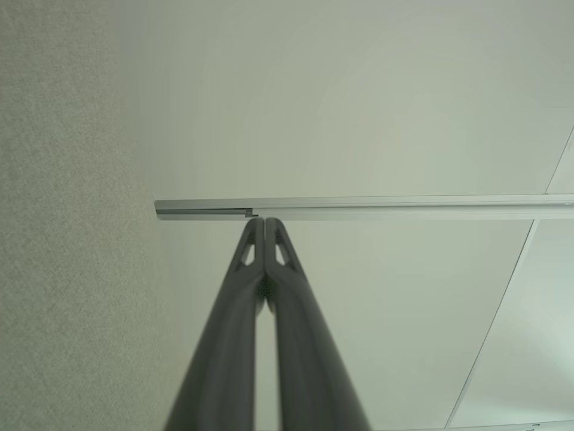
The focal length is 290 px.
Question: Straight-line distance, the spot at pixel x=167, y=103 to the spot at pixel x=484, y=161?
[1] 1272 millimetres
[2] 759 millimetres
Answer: 2

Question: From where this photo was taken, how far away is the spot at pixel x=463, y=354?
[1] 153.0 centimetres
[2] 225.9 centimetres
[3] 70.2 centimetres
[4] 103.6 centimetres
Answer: 4

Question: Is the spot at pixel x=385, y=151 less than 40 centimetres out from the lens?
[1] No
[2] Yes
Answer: 1

